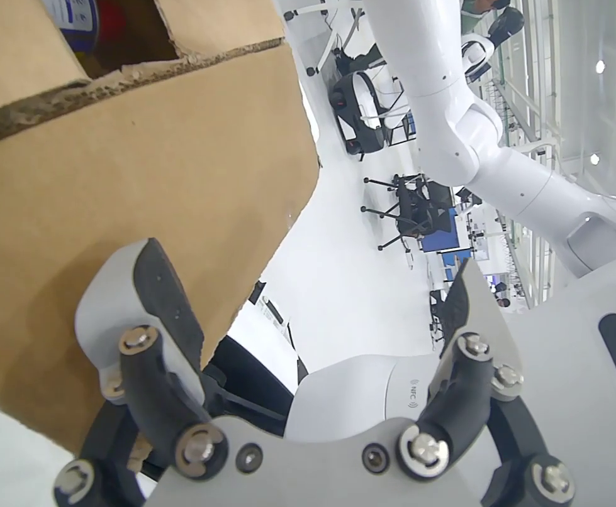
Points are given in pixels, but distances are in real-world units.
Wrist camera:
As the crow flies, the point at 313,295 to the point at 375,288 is 1.2 m.
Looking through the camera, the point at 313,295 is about 1.9 m away.
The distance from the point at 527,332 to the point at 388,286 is 3.1 m.
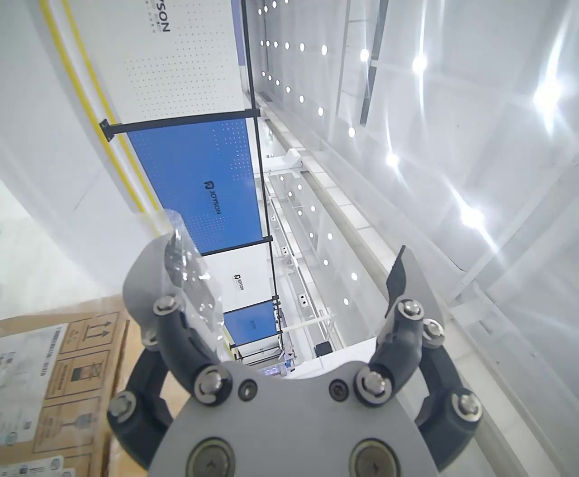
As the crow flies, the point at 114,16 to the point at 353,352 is 7.6 m.
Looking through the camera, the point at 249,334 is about 4.1 m away.
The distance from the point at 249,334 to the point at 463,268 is 7.0 m.
